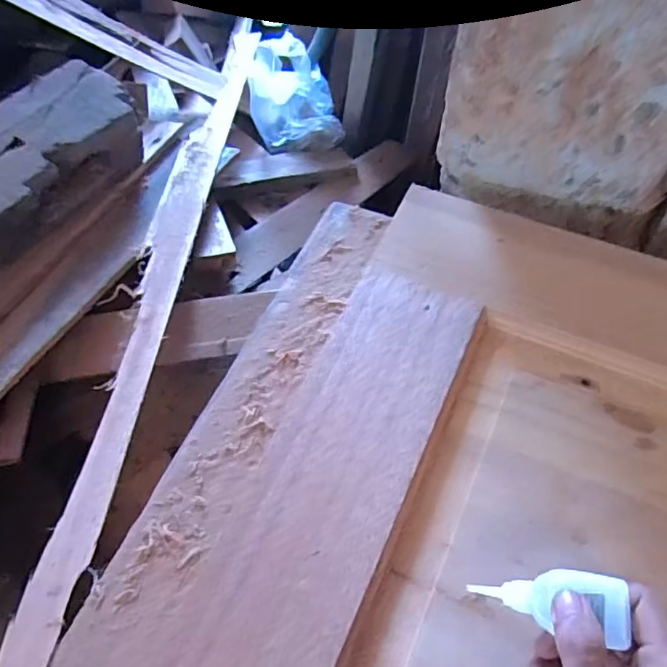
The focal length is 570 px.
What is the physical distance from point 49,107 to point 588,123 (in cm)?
56.0

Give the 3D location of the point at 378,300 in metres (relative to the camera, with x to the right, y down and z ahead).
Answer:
(0.036, -0.027, 0.459)

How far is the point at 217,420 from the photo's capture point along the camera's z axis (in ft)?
1.481

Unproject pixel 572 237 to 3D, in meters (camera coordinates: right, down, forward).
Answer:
(0.207, -0.083, 0.491)

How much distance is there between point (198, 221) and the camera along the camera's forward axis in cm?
66.4

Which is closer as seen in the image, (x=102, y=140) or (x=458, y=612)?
(x=458, y=612)

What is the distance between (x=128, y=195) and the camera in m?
0.696

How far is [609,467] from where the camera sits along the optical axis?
393 mm

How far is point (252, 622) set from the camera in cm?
34.4

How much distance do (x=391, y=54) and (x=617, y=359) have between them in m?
0.661

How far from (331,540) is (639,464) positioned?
0.719 ft

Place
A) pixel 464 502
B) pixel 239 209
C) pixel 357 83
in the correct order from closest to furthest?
pixel 464 502 → pixel 239 209 → pixel 357 83

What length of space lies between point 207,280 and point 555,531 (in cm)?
46.1

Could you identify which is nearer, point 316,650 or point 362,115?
point 316,650

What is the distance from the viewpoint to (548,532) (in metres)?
0.371

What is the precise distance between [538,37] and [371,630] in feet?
1.418

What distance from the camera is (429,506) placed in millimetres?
386

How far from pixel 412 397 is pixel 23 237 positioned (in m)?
0.454

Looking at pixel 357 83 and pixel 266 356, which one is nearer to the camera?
pixel 266 356

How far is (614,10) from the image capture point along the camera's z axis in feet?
1.260

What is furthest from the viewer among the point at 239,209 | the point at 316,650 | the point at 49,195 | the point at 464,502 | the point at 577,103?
the point at 239,209

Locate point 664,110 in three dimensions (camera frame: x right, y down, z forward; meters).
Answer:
(0.255, -0.171, 0.436)

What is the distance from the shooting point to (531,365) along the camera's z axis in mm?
435
